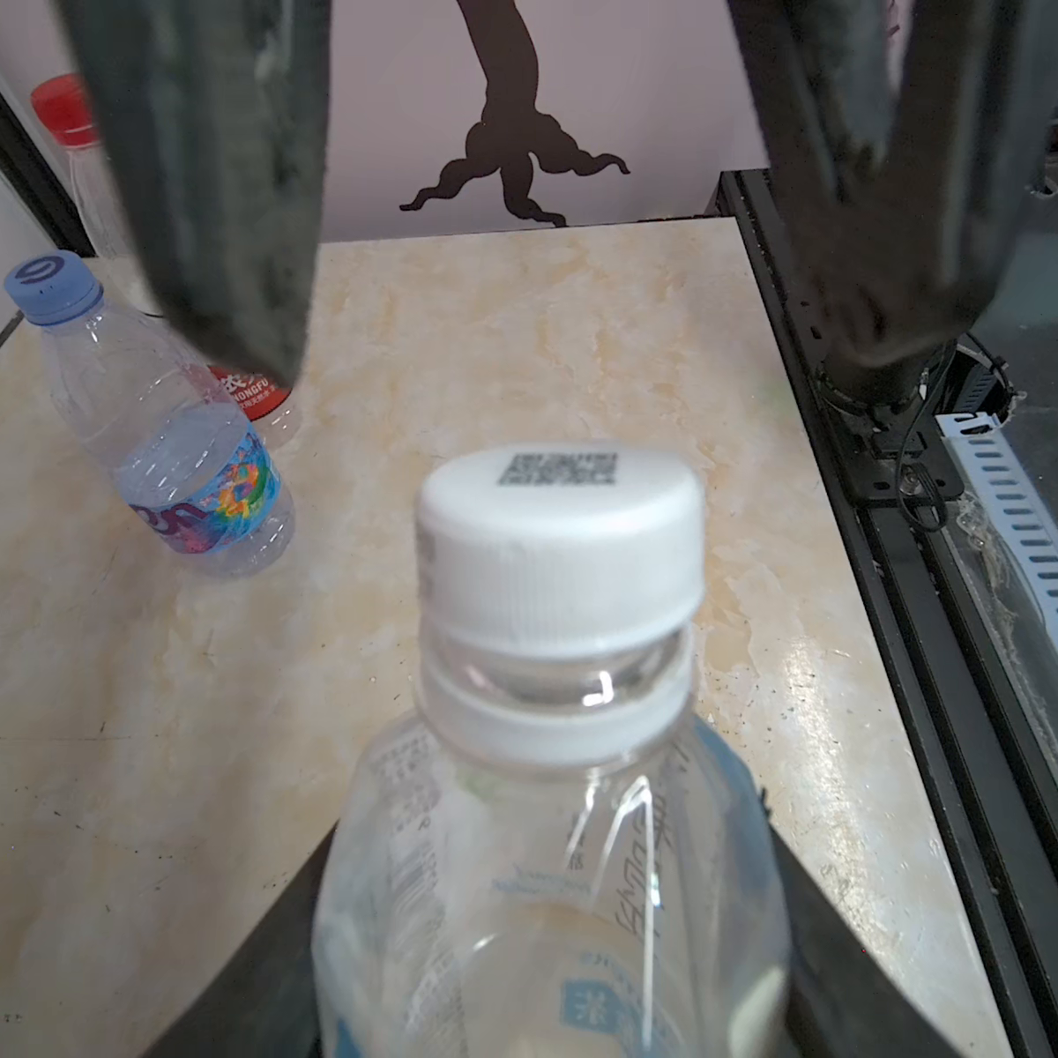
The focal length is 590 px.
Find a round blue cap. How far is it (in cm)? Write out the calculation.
Location: (52, 283)
Opposite edges: (32, 258), (76, 319)
Size in the image = √((76 − 32)² + (319 − 258)²) = 75 px
Physical size ≈ 3.1 cm
Distance from the camera = focal length × physical size ÷ size in the image = 590 × 3.1 ÷ 75 = 24.4 cm
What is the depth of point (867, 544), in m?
0.379
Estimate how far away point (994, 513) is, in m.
0.381
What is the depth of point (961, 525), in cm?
37.6
